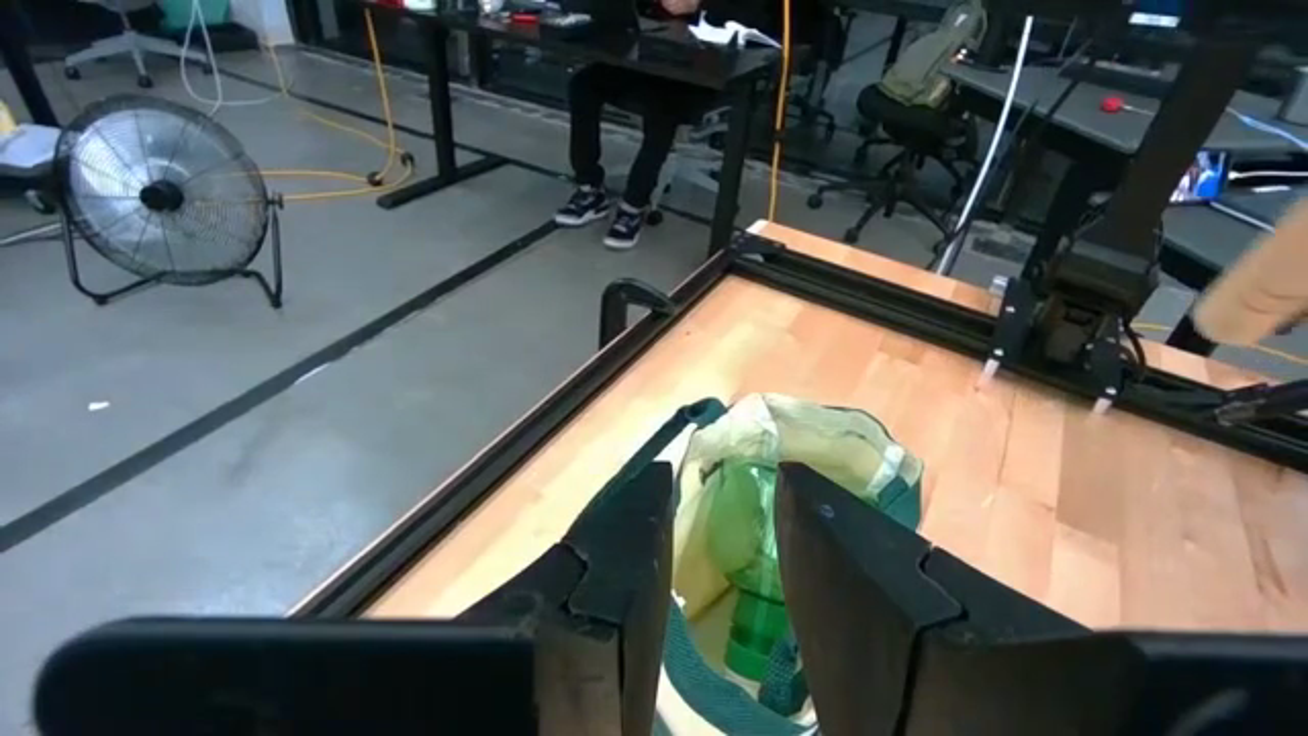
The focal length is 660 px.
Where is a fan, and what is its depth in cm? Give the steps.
Location: (170, 205)
Edge pixels: (168, 103), (168, 283)
Size in the image = 283 - 103 = 180 px
True size ≈ 53.6 cm
Distance from the camera = focal length * true size / size in the image = 660 * 53.6 / 180 = 196.5 cm
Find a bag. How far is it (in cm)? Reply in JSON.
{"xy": [914, 82], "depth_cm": 294.6}
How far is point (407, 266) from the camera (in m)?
2.47
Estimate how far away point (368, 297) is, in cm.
227.8
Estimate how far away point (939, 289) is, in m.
0.82
